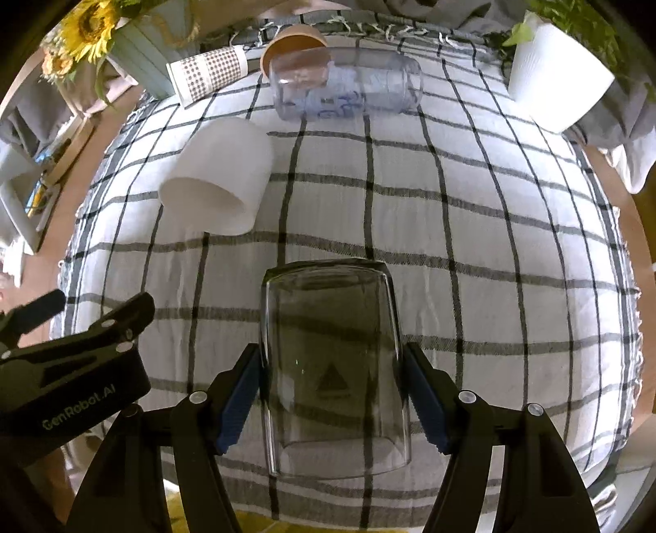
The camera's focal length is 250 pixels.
how far away is the spot at 340,165 from the camera in this shot
[inches]
=> Roughly 6.7 in.
depth from camera for the spot at 299,285
[inches]
=> 4.3 in.
Is the spot at 459,217 in excess of 4.1 in from the lens?
=> yep
What is the depth value of the spot at 210,280? [inches]
=> Roughly 5.8 in.
In this picture, how far from the camera is the spot at 393,447? [inches]
=> Roughly 3.3 in.
Distance between the spot at 393,447 and the spot at 340,165 please
[inches]
=> ~6.9 in
Give the range difference of the spot at 429,303 relative to the spot at 380,292. [inches]
=> Roughly 1.5 in farther from the camera.
